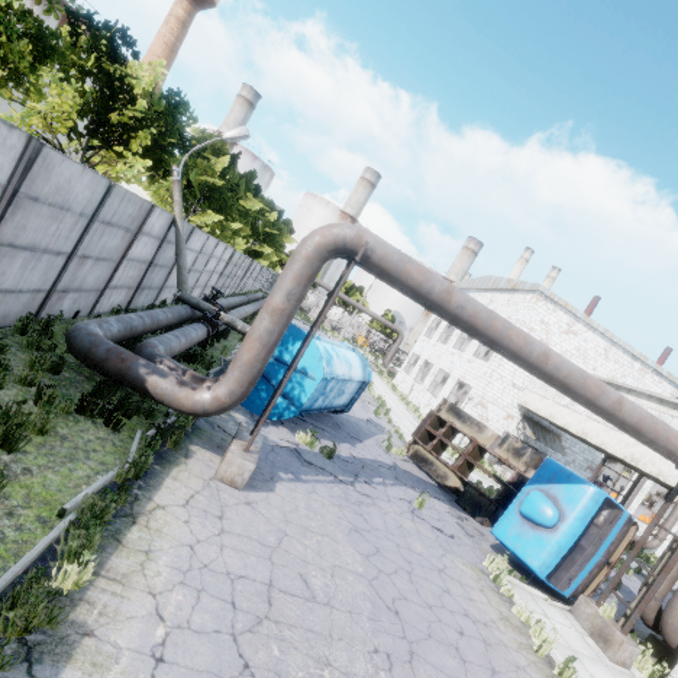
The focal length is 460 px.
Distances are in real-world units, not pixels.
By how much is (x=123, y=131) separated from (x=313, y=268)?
13.8m

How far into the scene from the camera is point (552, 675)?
7872 mm

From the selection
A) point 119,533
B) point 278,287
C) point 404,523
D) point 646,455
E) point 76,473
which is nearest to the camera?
point 119,533

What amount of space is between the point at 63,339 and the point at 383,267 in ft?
25.6

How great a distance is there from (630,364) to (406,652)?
2897 cm

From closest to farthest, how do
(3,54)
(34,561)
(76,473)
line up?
(34,561) < (76,473) < (3,54)

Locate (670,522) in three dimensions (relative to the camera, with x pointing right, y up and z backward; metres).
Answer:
(22.78, -12.62, -29.08)

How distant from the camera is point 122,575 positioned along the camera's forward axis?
530 centimetres

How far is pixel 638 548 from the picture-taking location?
11.0 meters

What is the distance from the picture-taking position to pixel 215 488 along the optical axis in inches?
325

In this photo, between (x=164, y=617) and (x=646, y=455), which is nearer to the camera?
(x=164, y=617)

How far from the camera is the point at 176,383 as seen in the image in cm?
859

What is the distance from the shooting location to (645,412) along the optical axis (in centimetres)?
936

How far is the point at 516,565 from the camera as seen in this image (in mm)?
12841

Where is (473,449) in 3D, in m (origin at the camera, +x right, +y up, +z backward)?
(5.00, -4.14, -16.49)

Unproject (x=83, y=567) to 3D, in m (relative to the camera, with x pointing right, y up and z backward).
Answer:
(-2.61, -2.37, -4.81)

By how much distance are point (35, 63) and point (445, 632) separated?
18.0 meters

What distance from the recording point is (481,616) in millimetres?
8707

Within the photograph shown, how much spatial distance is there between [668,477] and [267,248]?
4537 cm

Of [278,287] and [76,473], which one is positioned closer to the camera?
[76,473]

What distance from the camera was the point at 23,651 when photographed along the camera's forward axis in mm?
3979

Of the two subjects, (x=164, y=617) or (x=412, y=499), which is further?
(x=412, y=499)

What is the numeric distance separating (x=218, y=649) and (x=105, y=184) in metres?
9.62
